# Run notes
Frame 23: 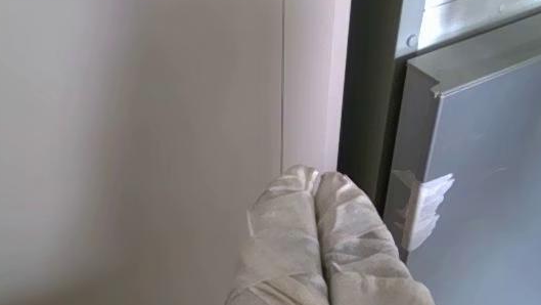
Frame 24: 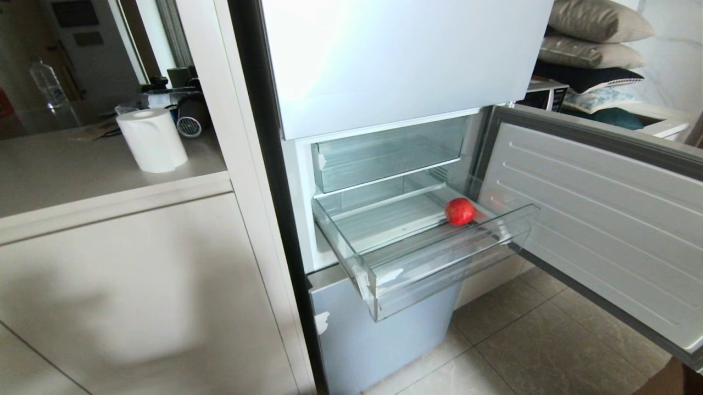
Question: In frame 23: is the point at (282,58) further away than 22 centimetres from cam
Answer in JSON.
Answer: {"value": true}

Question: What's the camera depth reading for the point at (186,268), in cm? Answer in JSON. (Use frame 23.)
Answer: {"value_cm": 60.7}

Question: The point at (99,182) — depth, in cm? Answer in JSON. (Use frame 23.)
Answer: {"value_cm": 49.6}

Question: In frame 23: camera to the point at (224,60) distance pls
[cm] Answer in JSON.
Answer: {"value_cm": 50.6}

